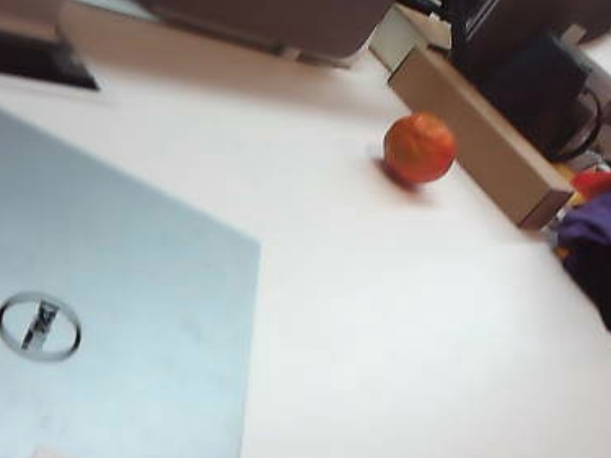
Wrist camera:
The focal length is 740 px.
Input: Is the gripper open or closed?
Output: I can't tell, because no gripper fingers can be clearly made out in this photo.
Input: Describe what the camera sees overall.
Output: A white tabletop holds a light blue-grey laptop lid with a round logo and a reddish-orange round item that looks like a fruit. A long brown cardboard box lies near the far edge, with dark items and purple and red fabric-like things on the right. The picture is tilted and somewhat blurry.
Input: Depth reading at the laptop lid @ <12, 292>?
Output: 372 millimetres
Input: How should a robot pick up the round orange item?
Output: Grip it gently around its sides, since it could roll away or bruise if squeezed too hard.
Input: For the log: distance between the spot at pixel <114, 36> and the laptop lid @ <12, 292>?
Output: 389 millimetres
Input: How far apart, point to point, are the cardboard box @ <484, 137> and the spot at pixel <523, 248>?
Output: 164 millimetres
